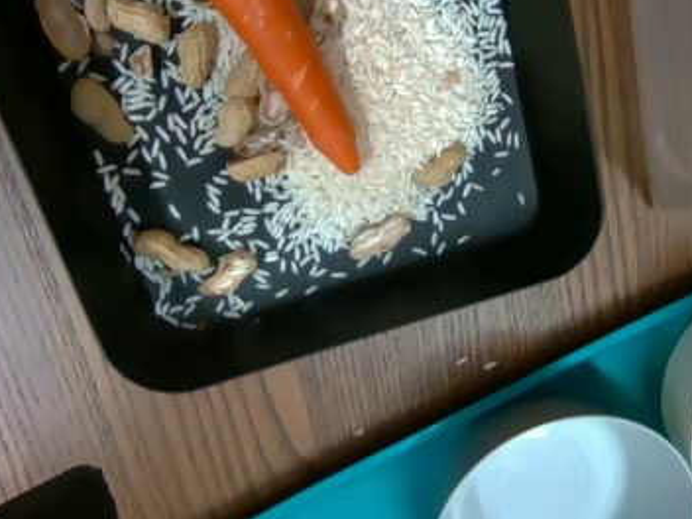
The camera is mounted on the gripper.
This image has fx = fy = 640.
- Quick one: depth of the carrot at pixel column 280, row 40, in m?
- 0.215 m
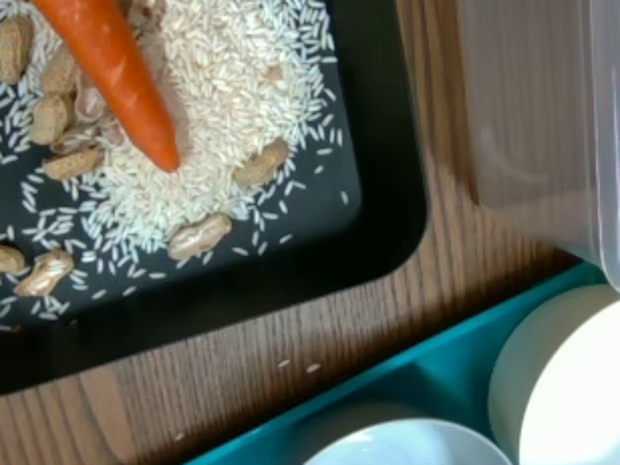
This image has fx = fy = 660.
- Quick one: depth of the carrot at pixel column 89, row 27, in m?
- 0.206 m
